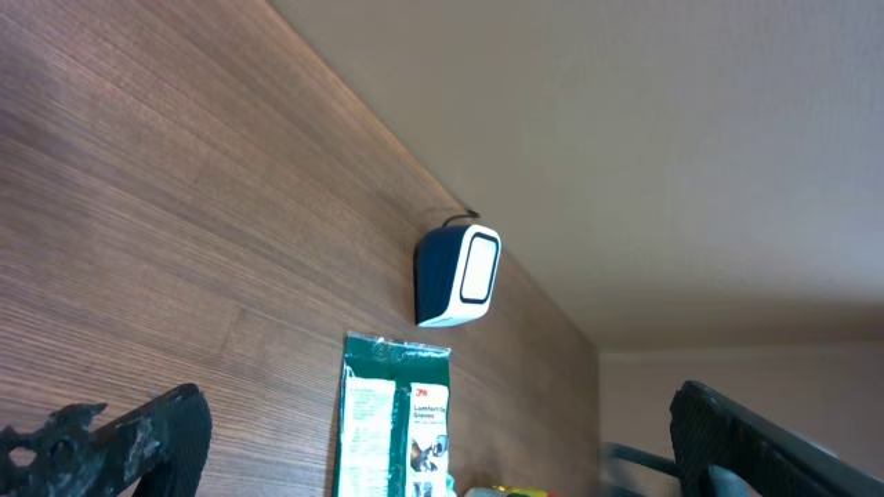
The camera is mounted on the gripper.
Is the white barcode scanner within a radius of 30 inches around the gripper fingertips?
Yes
Left/right offset of the green packet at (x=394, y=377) with respect to the end effector? Give it in inches. Round it. Just the number. Positive means right.
-2
Robot self-check: advance 8.5 inches in gripper direction; still short of the green packet?
Yes
